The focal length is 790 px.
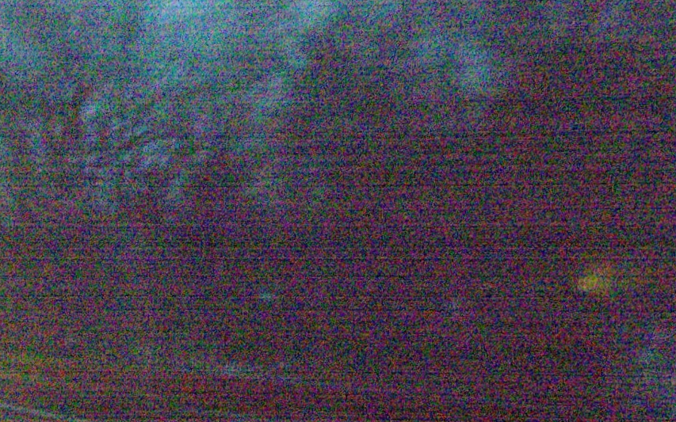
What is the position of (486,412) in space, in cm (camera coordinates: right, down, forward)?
(539, 728, 3040)

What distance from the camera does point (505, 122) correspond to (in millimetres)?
27865

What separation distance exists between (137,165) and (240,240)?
2526 cm

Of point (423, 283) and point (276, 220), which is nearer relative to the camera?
point (423, 283)

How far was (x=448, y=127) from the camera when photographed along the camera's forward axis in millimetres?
37637

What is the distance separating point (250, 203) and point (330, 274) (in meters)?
11.2

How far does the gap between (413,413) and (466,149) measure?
1096 centimetres

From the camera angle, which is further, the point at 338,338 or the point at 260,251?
the point at 260,251

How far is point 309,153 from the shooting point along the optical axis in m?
30.7

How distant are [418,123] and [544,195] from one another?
22.7 feet

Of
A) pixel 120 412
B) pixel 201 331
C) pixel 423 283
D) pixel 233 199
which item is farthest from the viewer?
pixel 233 199

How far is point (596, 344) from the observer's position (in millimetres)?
31856

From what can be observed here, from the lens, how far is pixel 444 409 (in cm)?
3110

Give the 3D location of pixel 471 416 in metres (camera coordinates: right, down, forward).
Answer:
(4.88, 7.50, 30.54)

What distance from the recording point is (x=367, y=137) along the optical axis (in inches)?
1268

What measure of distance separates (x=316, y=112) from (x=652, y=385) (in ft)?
53.9

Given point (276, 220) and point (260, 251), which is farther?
point (276, 220)

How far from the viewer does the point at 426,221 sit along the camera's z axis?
28841mm

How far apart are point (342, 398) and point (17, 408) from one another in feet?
32.7

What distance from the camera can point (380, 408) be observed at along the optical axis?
23.1 meters

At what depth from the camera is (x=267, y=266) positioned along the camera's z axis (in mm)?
39648

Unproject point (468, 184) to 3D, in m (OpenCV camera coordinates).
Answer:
(4.08, -0.80, 26.85)

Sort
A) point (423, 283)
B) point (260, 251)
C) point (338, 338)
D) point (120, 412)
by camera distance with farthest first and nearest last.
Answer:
point (260, 251), point (423, 283), point (120, 412), point (338, 338)
